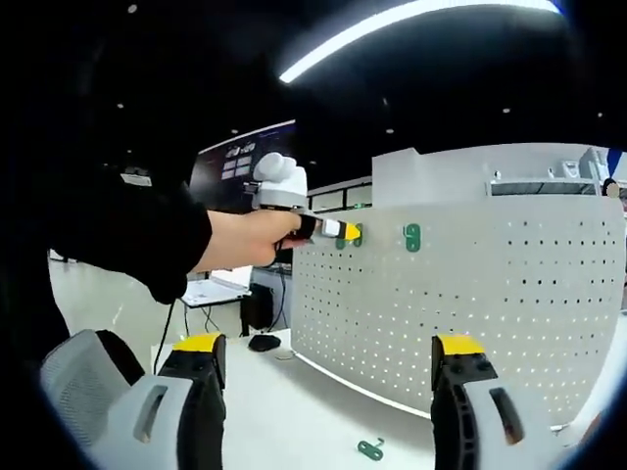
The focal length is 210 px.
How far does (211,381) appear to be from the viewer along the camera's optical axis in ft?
0.199

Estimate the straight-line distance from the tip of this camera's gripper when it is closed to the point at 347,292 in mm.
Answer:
272

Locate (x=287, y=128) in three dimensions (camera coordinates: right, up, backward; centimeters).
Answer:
(-14.3, 41.7, -68.4)

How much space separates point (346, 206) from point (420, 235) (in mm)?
4087

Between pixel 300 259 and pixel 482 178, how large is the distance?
2.760m

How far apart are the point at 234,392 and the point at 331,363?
0.222 meters

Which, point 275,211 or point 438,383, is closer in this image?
point 438,383

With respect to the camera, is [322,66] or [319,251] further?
[322,66]

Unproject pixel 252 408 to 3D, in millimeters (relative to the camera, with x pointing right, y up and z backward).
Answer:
(-130, -297, -258)

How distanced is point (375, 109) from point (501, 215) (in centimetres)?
252.3

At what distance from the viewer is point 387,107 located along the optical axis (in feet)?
6.741

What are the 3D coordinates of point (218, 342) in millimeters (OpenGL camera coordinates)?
(-58, -55, -92)

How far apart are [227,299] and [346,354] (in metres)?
0.457

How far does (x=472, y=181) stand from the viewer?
2166 millimetres

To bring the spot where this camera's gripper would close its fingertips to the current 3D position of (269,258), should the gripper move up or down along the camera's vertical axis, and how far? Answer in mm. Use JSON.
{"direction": "up", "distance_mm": 32}

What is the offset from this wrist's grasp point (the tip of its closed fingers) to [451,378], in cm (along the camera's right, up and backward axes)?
(3.9, 0.0, 7.0)

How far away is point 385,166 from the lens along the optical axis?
3.053 metres

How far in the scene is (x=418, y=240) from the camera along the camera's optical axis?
0.977 feet

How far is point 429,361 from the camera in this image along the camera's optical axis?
0.258 meters

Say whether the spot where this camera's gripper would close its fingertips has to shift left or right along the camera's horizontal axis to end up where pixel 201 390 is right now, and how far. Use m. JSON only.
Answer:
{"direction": "left", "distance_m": 0.057}

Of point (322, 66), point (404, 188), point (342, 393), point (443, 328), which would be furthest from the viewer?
point (404, 188)

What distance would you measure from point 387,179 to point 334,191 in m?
1.703

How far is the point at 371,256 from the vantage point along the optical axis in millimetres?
361

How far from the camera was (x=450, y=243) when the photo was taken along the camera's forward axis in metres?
0.261

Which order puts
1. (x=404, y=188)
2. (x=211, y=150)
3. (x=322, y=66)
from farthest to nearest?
(x=404, y=188) → (x=322, y=66) → (x=211, y=150)

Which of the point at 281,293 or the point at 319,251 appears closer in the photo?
the point at 319,251

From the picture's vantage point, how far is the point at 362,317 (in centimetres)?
36.1
